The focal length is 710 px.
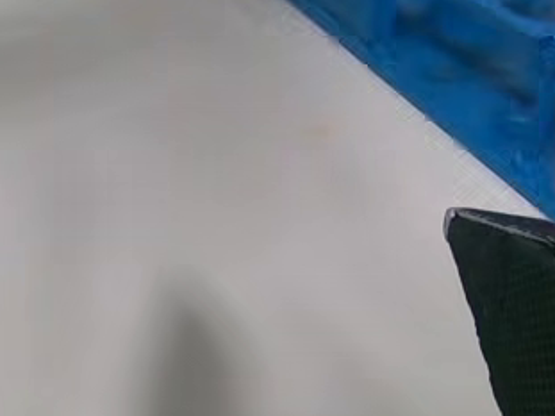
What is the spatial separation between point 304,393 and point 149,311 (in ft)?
0.145

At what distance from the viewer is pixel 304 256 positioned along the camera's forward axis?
0.190m

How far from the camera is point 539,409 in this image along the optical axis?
0.085m

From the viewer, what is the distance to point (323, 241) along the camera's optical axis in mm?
195

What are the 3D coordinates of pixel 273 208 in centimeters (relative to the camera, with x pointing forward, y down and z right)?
(20.4, 0.0, -0.2)

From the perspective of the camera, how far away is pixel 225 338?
0.170 meters

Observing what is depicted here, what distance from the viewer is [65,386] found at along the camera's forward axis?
158 mm

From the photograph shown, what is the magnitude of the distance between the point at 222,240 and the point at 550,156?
9.4cm

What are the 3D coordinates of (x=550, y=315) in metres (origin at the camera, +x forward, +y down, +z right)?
(0.083, 0.012, 0.030)

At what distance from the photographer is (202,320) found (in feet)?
0.570

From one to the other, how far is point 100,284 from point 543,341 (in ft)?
0.402

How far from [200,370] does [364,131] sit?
0.103 meters

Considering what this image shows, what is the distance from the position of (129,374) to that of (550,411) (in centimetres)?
10.2

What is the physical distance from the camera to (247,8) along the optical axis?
0.958ft

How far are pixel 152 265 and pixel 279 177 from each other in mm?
50

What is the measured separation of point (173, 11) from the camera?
0.290 metres

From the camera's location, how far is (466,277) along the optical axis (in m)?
0.106

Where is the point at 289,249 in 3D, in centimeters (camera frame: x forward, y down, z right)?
(19.2, 1.1, 0.3)
